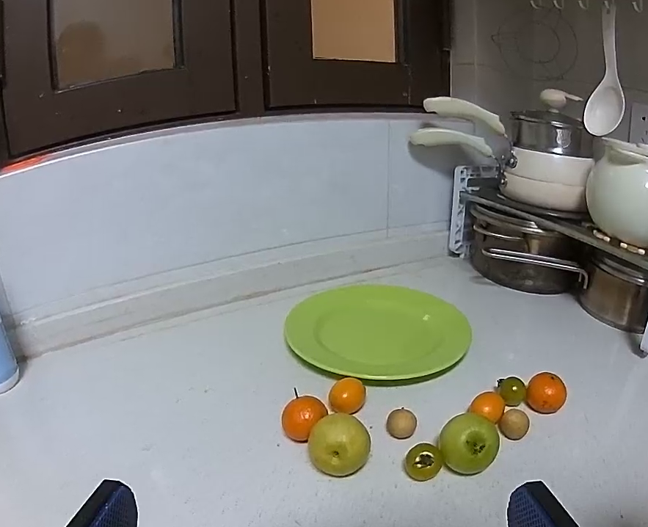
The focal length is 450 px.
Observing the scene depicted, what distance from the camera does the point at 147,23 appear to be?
1.816 ft

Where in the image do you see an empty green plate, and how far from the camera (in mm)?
(377, 335), 531 mm

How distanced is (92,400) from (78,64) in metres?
0.455

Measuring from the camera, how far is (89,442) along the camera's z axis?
1.196 ft

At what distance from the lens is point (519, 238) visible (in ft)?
2.053

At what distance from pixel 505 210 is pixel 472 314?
181mm

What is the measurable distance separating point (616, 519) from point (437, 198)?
60.2cm

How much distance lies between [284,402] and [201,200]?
308 mm

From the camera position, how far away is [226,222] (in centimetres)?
61.9

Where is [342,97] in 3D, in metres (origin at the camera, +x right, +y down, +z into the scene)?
(0.029, -0.275, 0.708)

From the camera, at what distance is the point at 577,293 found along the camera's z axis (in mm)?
662

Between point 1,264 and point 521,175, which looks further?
point 521,175

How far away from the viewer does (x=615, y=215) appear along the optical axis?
49.2 centimetres

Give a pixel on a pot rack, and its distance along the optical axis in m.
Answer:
[593, 238], 0.523 m

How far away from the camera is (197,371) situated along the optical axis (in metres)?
0.477

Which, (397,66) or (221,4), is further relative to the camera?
(397,66)

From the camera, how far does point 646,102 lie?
1.885ft

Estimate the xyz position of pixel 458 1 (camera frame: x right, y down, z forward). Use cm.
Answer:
(23.9, -49.7, 71.0)

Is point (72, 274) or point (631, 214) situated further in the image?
point (72, 274)
